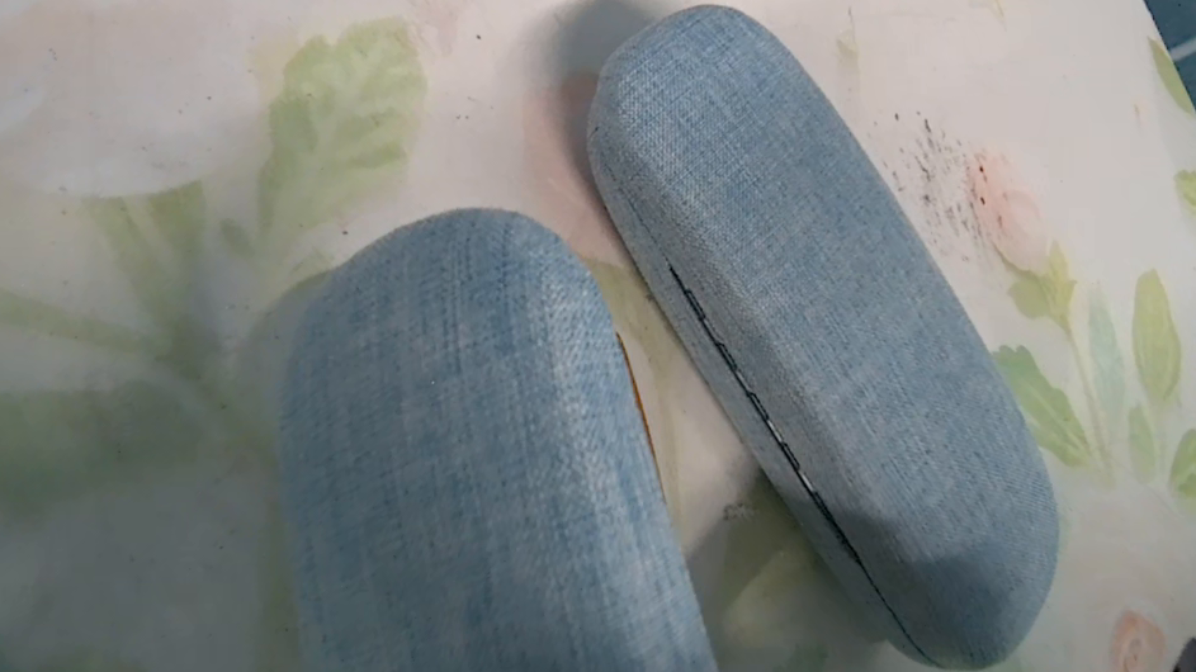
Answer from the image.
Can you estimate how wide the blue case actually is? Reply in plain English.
A gripper closing on the blue case needs an opening of about 57 millimeters.
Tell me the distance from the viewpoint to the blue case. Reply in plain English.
The estimated depth of the blue case from the camera is 177 millimeters.
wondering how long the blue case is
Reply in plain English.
A ruler laid along the blue case would read about 152 millimeters.
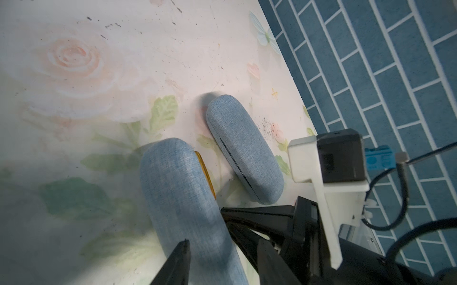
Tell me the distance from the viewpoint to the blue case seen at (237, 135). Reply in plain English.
The estimated depth of the blue case seen at (237, 135) from the camera is 202 millimeters.
